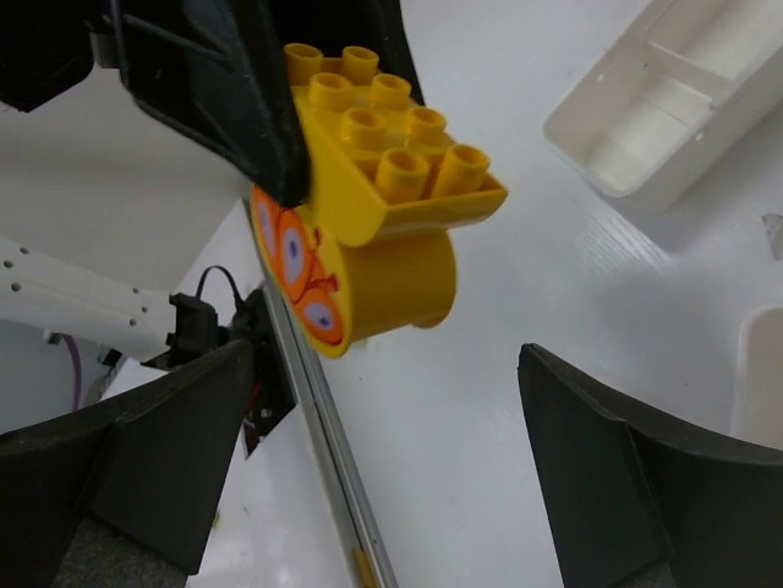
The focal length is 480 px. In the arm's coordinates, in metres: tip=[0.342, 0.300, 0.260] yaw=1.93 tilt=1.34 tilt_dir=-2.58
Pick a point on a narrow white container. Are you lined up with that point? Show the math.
Narrow white container: at (691, 76)
Going straight down, the gripper lands at: (383, 352)
Offset right in the image ≈ 0.085 m
Offset up in the image ≈ 0.224 m
Image right, in the arm's axes = (cos(yaw), sin(yaw)) = (cos(1.93), sin(1.93)) = (-0.352, 0.936)
Image up, in the arm's axes = (-sin(yaw), cos(yaw)) = (-0.936, -0.352)
Move = offset right × image right + offset up × image up = 0.085 × (-0.352, 0.936) + 0.224 × (-0.936, -0.352) = (-0.240, 0.001) m
New position = tip + move = (0.342, 0.300) + (-0.240, 0.001) = (0.102, 0.301) m
Distance to move = √((-0.240)² + 0.001²) = 0.240 m
Lined up (within 0.02 m)? 0.240 ≥ 0.02, so no
